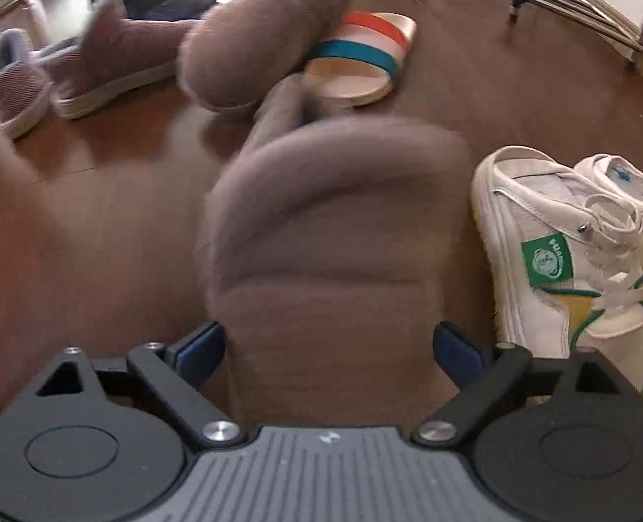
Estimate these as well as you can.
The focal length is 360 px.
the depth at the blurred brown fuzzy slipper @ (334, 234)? 10.9 centimeters.
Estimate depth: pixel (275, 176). 10.6 centimeters.
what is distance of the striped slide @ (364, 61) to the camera 35.4 centimeters.
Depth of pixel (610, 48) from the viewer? 46.6 centimeters.
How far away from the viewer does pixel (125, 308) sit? 26.0 centimeters.
